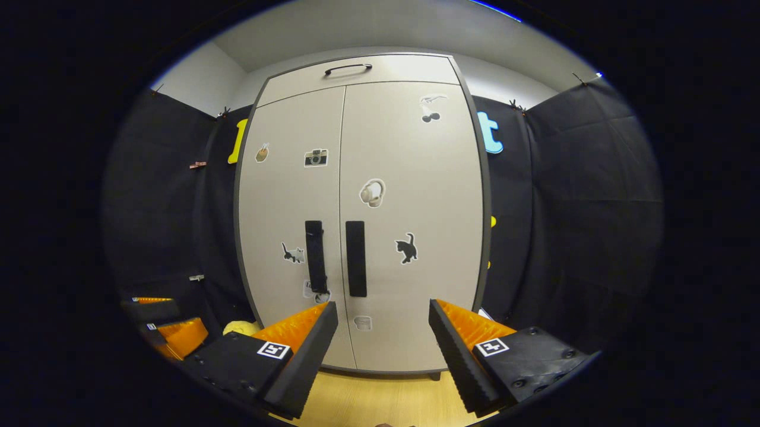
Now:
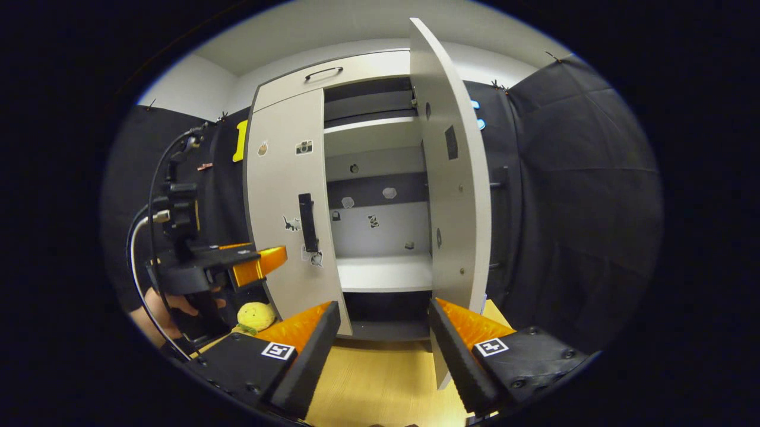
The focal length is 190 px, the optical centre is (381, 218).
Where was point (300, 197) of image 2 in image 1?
[307, 220]
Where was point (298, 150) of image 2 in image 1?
[307, 161]
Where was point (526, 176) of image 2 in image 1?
[537, 202]
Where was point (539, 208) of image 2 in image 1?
[546, 236]
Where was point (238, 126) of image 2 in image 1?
[239, 124]
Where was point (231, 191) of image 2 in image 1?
[226, 193]
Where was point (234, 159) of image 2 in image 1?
[229, 160]
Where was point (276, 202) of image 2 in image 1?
[276, 220]
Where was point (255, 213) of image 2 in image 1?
[250, 229]
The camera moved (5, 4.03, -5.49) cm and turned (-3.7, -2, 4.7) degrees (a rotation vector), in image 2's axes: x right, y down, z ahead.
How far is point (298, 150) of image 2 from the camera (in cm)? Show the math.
Match in image 1: (307, 161)
Lens distortion: too large to triangulate
Estimated depth ≈ 35.8 cm
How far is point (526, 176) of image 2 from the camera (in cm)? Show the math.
Match in image 1: (537, 202)
Lens distortion: too large to triangulate
Estimated depth ≈ 67.5 cm
